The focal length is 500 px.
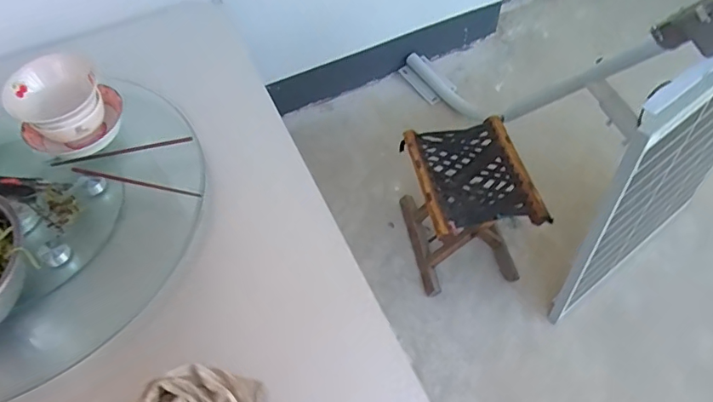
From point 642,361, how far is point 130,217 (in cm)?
115.8

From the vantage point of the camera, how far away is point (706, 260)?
4.294 feet

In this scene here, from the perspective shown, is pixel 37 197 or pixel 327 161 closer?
pixel 37 197

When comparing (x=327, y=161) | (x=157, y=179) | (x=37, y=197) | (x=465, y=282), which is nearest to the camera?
(x=37, y=197)

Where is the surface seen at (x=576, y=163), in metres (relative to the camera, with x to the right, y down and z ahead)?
(0.658, -0.111, 1.496)

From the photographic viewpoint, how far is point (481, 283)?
4.330ft

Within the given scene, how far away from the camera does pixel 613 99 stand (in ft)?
3.704

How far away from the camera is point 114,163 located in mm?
942

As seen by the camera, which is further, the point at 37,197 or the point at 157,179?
the point at 157,179

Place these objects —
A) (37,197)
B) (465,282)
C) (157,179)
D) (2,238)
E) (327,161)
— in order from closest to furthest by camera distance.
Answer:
(2,238)
(37,197)
(157,179)
(465,282)
(327,161)

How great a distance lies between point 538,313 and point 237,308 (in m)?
0.794

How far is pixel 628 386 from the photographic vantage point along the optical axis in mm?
1150

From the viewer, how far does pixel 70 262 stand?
0.822m

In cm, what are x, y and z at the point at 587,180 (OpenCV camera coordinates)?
(68.4, -5.9, 148.1)

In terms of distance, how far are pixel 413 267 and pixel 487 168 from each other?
13.50 inches

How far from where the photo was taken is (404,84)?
1691 millimetres

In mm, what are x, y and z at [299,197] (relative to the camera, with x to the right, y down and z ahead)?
(-95, -6, 836)

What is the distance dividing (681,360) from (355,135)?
1.068 meters

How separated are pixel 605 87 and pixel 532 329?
1.967 feet

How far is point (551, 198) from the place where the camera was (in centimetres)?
152.0

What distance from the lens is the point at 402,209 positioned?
4.735ft

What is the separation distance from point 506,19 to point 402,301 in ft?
4.031
